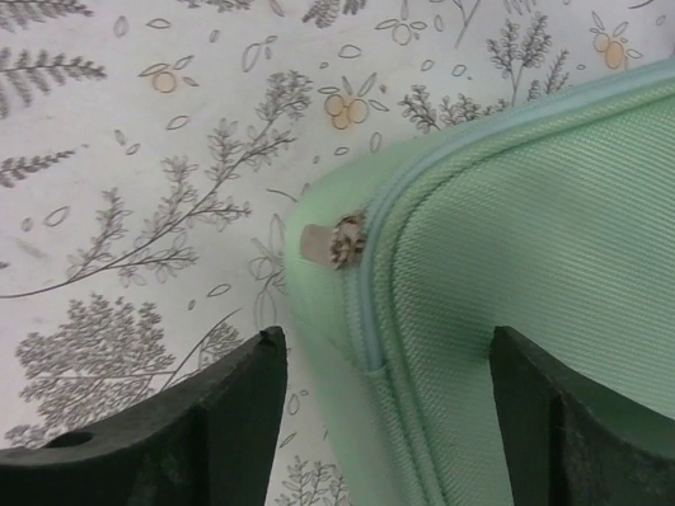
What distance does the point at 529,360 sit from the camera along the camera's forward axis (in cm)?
10.7

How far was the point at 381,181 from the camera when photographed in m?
0.148

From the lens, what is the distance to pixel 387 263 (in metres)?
0.138

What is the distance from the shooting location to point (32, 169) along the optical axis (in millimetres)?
192

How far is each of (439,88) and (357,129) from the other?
0.134 ft

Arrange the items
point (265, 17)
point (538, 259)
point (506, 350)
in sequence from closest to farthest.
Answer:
1. point (506, 350)
2. point (538, 259)
3. point (265, 17)

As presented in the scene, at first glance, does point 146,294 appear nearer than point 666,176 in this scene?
No

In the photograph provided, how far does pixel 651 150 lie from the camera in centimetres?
15.6

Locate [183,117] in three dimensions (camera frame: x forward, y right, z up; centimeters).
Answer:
(20.4, -5.4, 4.8)

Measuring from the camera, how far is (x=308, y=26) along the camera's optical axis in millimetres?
213

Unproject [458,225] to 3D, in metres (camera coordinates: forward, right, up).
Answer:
(0.141, 0.032, 0.007)

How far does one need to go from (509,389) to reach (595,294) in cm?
5.7

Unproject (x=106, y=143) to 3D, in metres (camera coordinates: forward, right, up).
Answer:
(0.197, -0.079, 0.037)

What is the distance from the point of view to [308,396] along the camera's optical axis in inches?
9.03

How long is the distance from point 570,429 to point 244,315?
155 mm

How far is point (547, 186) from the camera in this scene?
147 mm

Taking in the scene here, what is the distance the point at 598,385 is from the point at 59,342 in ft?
0.583

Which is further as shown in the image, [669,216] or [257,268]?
[257,268]

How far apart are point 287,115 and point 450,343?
115 mm

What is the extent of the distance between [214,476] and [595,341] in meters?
0.121

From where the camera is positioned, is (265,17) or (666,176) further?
(265,17)

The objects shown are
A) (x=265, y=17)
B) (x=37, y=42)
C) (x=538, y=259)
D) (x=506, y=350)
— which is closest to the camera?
(x=506, y=350)

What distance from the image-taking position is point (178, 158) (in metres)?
0.205
